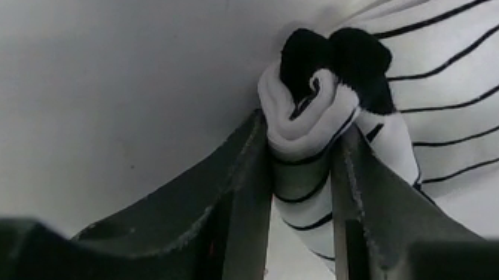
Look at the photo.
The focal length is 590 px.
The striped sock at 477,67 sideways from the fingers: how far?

5.1 cm to the right

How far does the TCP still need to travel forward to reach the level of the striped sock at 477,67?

2.7 cm

